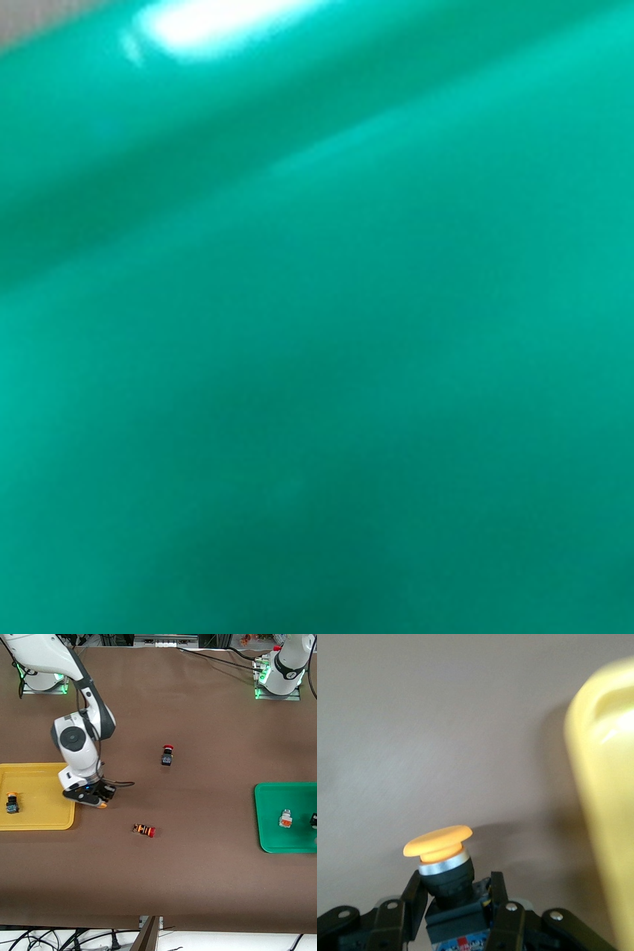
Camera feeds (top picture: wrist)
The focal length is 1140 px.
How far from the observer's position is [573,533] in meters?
0.17

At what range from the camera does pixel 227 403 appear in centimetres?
15.5

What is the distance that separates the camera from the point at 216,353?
15.3cm

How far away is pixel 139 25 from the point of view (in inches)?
4.90

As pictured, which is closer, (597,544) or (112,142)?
(112,142)

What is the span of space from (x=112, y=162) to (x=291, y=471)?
0.167 ft

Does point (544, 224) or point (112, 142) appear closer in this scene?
point (112, 142)

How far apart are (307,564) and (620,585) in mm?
46

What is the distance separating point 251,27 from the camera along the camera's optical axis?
4.97 inches

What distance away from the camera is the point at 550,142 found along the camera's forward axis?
15.4 cm

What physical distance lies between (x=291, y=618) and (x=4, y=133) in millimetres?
80

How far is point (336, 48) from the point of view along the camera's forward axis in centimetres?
13.2

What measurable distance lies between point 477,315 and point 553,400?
0.055ft

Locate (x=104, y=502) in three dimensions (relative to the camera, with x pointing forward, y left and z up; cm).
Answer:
(15.5, 3.0, -2.6)

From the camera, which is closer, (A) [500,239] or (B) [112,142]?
(B) [112,142]

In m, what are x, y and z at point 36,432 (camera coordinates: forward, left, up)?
(0.151, 0.038, -0.016)

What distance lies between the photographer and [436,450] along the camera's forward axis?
160 mm

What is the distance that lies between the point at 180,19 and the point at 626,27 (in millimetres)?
60

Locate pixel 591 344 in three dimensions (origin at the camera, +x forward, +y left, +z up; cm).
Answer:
(16.1, -3.7, -0.4)

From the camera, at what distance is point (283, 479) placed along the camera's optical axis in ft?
0.52

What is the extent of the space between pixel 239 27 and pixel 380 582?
80 millimetres
